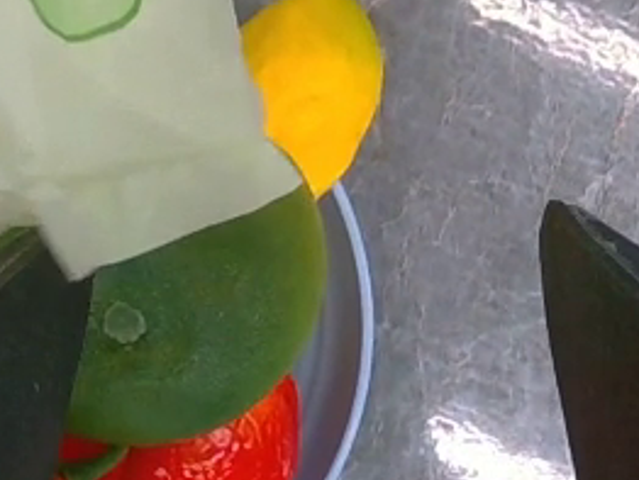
Q: Can you tell how far the surface at (184, 376) is from the camera? Give it in cm.
A: 18.9 cm
Q: Camera distance of the surface at (245, 420)? Give it in cm.
A: 24.3 cm
Q: Work out how far the surface at (328, 417) is from the camera's viewpoint. Give it in cm.
A: 29.1 cm
Q: Calculate the distance from the surface at (245, 420) to the surface at (593, 157). Give it in cm.
A: 14.1 cm
Q: What depth would a depth sensor at the camera report for the surface at (23, 459)? Give it in cm.
A: 12.0 cm
Q: Estimate the true distance between the surface at (328, 417) and the surface at (184, 376). Give it in cm.
A: 10.8 cm
